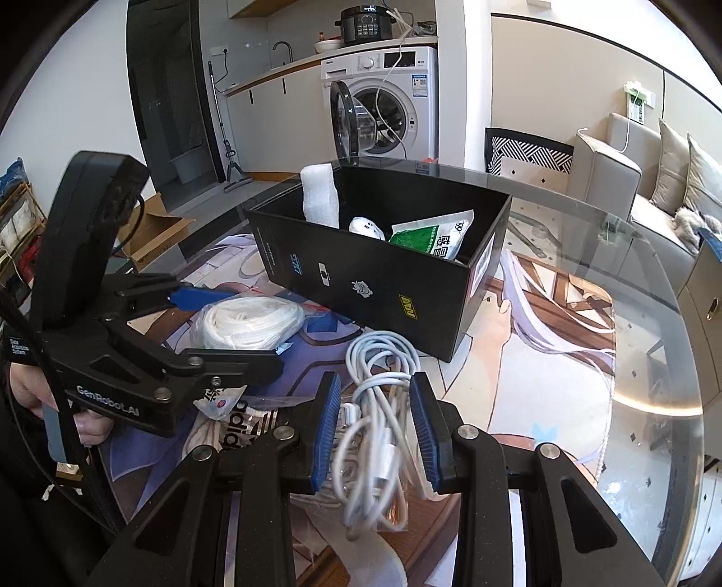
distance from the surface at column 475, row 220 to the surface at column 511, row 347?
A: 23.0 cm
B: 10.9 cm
B
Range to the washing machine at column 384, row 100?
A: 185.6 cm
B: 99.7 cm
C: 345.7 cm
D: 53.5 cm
B
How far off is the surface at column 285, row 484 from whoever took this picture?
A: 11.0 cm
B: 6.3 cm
B
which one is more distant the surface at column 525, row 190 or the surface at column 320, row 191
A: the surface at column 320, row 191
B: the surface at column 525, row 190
B
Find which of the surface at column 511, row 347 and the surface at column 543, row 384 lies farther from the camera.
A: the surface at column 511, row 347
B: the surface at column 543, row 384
A
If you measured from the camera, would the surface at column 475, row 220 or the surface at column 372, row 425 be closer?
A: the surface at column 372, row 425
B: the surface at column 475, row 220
A
